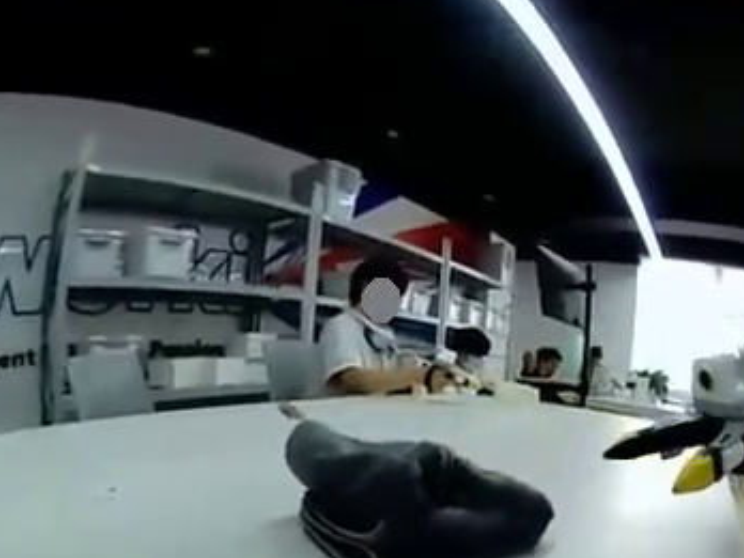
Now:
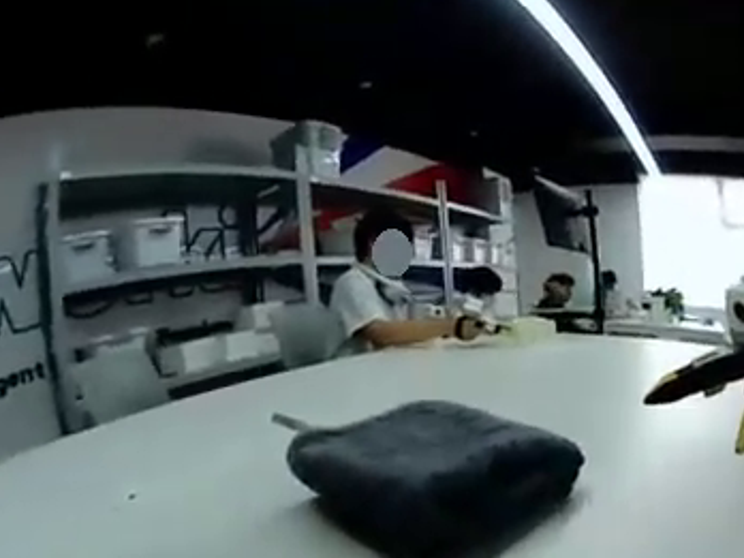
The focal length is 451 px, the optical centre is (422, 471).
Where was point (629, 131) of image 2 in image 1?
[637, 211]
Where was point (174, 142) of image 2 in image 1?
[200, 156]
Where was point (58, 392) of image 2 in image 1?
[46, 383]
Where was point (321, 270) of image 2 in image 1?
[318, 310]
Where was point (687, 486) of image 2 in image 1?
[651, 546]
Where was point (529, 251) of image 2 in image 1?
[523, 319]
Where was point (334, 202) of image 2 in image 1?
[342, 244]
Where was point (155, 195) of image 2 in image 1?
[172, 207]
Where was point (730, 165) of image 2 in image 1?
[731, 254]
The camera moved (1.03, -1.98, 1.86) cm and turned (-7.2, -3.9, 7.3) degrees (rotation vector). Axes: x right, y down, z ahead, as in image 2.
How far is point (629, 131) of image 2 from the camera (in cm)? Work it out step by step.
Match in image 1: (637, 211)
Lens distortion: too large to triangulate
Estimated depth: about 303.1 cm
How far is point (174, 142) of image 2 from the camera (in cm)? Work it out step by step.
Match in image 1: (200, 156)
Lens distortion: too large to triangulate
Estimated depth: about 206.1 cm
